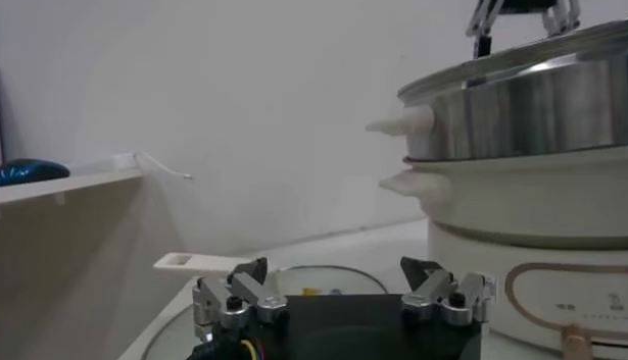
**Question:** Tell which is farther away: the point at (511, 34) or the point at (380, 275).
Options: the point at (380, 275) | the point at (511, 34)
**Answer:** the point at (511, 34)

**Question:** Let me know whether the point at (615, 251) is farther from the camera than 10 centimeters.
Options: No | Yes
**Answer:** Yes

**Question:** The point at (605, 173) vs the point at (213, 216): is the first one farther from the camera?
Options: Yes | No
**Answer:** No

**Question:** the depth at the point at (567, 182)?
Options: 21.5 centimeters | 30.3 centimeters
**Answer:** 21.5 centimeters

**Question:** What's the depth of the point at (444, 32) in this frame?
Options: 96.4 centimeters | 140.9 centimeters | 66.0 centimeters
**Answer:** 66.0 centimeters

